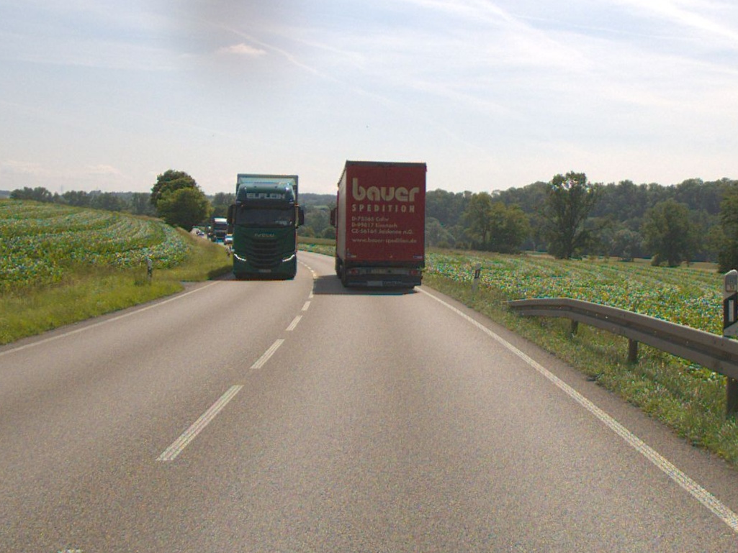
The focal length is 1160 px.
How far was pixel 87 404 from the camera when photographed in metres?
11.1

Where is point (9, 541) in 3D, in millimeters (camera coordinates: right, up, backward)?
(-1828, -1286, -6090)

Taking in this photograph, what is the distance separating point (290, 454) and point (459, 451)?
1231mm

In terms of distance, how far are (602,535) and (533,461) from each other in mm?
2120

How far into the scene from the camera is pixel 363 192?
3589 cm

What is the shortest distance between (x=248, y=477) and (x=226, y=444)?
129cm

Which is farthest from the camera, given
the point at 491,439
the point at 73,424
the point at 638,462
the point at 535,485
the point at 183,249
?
the point at 183,249

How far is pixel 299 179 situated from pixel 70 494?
4344 cm

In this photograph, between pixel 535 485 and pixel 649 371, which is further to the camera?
pixel 649 371

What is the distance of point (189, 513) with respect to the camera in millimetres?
6662

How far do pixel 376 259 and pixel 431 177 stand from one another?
2945mm

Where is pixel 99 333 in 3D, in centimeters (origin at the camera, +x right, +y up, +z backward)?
(-442, -88, -1947)

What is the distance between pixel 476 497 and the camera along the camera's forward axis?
23.0 ft

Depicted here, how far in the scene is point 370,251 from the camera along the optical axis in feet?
118

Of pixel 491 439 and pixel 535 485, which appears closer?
pixel 535 485

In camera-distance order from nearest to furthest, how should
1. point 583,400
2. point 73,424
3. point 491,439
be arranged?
point 491,439
point 73,424
point 583,400

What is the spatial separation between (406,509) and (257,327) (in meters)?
14.3

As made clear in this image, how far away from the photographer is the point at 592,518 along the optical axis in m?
6.51

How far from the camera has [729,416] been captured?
9.20m

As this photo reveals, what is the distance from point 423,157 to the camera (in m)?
35.6

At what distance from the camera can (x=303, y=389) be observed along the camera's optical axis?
12155 mm

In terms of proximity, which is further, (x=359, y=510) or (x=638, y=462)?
(x=638, y=462)

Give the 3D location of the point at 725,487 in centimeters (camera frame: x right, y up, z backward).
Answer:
(226, -128, -729)
